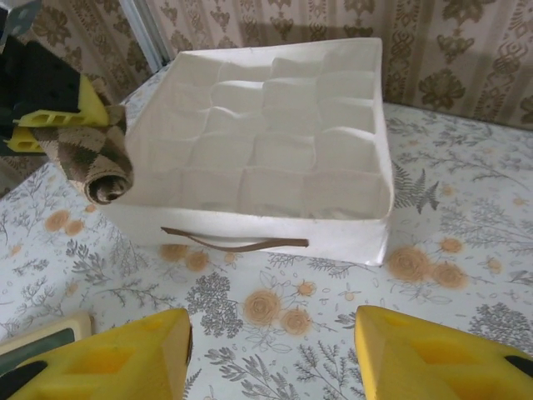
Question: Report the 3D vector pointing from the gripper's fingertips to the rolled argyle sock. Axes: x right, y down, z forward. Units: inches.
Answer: [-4.8, -2.4, 5.2]

